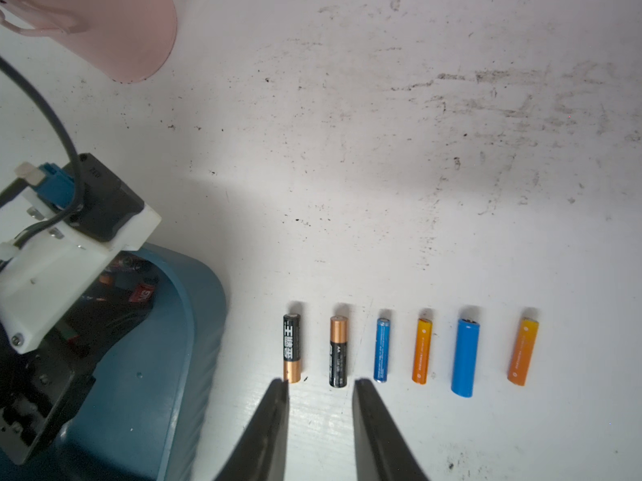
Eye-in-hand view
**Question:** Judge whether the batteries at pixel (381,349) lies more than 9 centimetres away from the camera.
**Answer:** Yes.

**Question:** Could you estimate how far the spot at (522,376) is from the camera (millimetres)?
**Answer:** About 194 millimetres.

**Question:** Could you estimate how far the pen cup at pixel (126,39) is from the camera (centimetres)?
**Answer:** About 21.1 centimetres.

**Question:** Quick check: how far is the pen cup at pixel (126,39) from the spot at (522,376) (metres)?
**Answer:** About 0.378 metres.

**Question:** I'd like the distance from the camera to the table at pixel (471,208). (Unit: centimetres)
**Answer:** About 20.7 centimetres.

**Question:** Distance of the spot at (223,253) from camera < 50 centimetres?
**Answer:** Yes.

